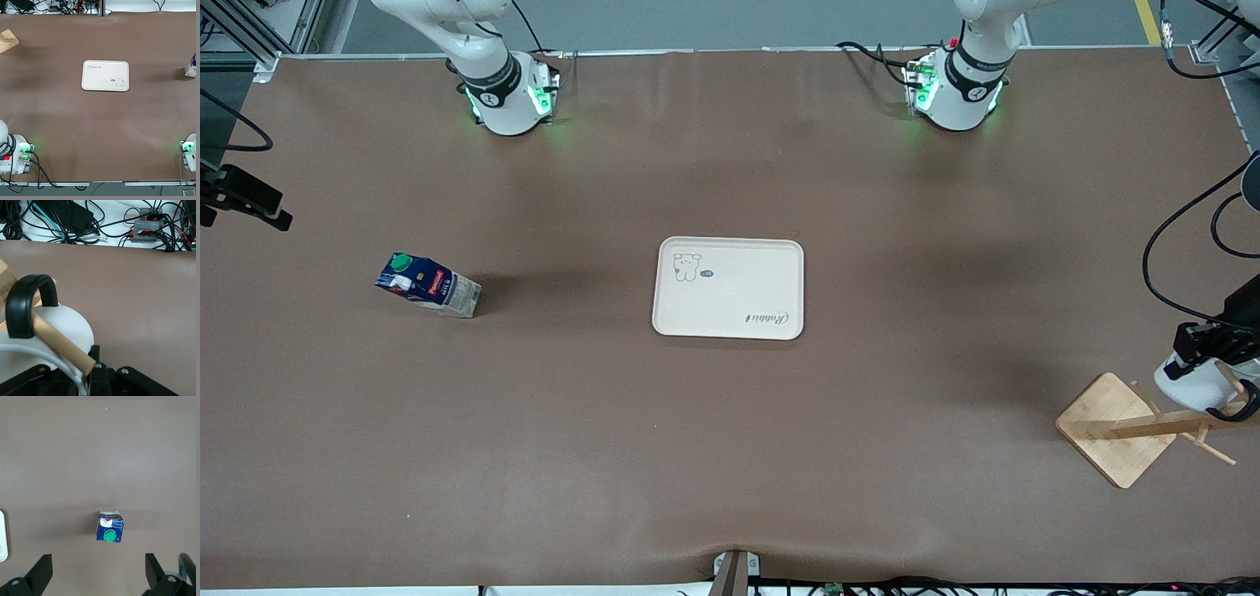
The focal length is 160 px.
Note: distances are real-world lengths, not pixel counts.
Q1. For the log: distance between the point at (149, 535) and the point at (152, 491)?
A1. approximately 181 mm

Q2. Looking at this photo, what's the depth of the milk seen at (109, 530)?
A2. approximately 424 mm

Q3. What distance separates the point at (175, 581) from the camera?
A3. approximately 97 mm

Q4. Camera distance of the point at (109, 422)?
A4. approximately 589 mm

Q5. Please compute the straight-line distance between the point at (61, 539) and the milk seen at (109, 530).
A5. approximately 302 mm

Q6. Looking at this photo, what's the depth of the point at (152, 491)?
A6. approximately 606 mm

Q7. Say the depth of the point at (177, 511).
A7. approximately 608 mm

Q8. what depth is the point at (128, 577) at
A8. approximately 653 mm

